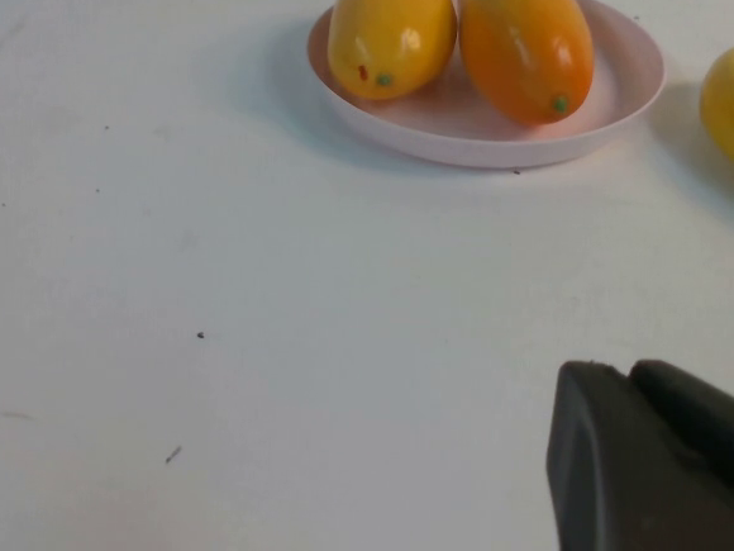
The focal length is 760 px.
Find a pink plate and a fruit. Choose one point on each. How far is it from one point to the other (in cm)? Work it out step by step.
Pink plate: at (443, 123), depth ≈ 38.5 cm
Fruit: at (392, 28), depth ≈ 35.6 cm
Offset across the image ≈ 4.8 cm
Depth offset = 38.5 − 35.6 = 2.9 cm
Straight-line distance = √(offset across the image² + depth offset²) = √(4.8² + 2.9²) = 5.6 cm
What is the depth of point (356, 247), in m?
0.32
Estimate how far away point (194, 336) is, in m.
0.29
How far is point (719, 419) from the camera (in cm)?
9.0
